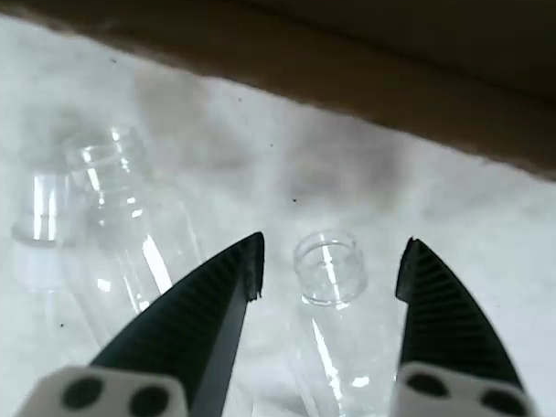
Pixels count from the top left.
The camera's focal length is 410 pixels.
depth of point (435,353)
About 84 mm from the camera.

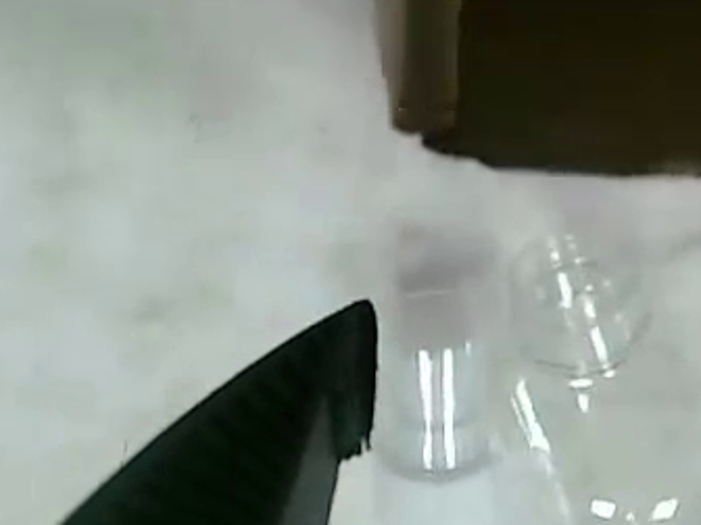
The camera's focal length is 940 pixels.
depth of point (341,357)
About 124 mm from the camera.

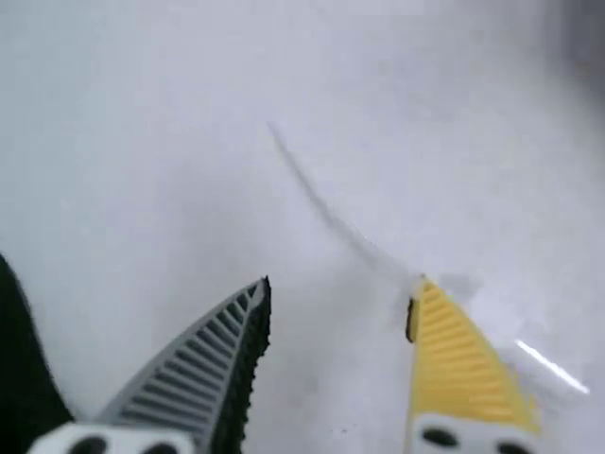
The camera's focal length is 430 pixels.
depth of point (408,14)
About 157 mm from the camera.

